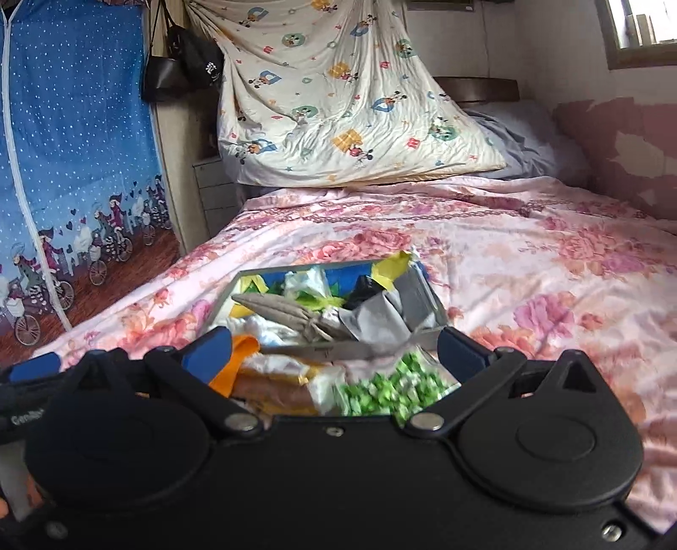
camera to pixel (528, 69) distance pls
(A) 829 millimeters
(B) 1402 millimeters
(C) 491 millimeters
B
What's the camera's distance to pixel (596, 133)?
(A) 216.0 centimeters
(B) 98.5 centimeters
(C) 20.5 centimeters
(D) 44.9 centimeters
B
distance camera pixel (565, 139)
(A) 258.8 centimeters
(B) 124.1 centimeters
B
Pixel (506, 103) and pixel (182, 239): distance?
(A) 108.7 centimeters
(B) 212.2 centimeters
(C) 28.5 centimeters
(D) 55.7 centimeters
B
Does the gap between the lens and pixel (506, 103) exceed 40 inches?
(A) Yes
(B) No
A
